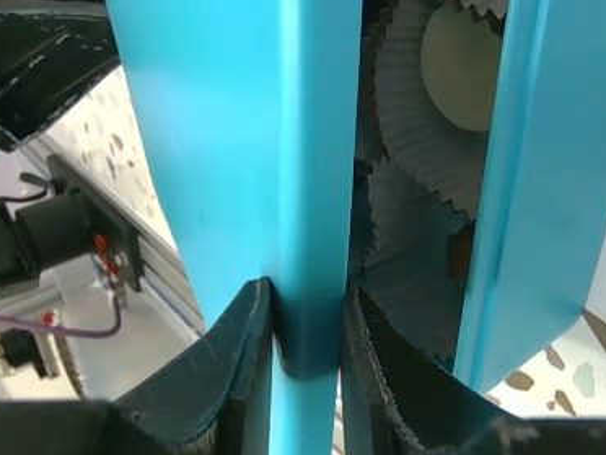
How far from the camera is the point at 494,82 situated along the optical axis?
179 millimetres

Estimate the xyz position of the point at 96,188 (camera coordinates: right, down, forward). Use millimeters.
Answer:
(-193, -37, 602)

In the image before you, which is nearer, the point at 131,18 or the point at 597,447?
the point at 597,447

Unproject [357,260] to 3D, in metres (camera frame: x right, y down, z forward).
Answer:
(0.022, 0.013, 0.256)

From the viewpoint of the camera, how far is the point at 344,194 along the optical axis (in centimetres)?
11.7

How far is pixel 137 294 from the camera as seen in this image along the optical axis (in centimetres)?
60.7

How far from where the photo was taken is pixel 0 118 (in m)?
0.270

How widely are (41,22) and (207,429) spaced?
0.232 meters

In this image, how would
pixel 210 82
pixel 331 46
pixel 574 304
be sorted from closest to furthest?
1. pixel 331 46
2. pixel 210 82
3. pixel 574 304

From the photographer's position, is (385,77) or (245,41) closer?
(245,41)

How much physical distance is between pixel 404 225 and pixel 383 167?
0.102ft

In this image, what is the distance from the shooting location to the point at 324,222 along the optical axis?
0.389 ft

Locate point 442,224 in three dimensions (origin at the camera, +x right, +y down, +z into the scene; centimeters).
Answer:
(5.2, -0.1, 23.7)

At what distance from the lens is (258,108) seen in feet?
0.387

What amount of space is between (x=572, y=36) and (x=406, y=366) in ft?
0.258

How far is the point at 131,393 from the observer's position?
84 millimetres

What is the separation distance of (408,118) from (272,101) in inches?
3.92

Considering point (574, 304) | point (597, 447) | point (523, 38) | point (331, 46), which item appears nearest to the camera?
point (597, 447)

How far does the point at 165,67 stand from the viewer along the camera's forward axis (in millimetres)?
188

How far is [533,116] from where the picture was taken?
13.1 centimetres

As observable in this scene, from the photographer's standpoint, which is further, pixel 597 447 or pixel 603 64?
pixel 603 64

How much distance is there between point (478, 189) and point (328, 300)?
90mm

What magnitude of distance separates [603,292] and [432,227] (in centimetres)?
6.8
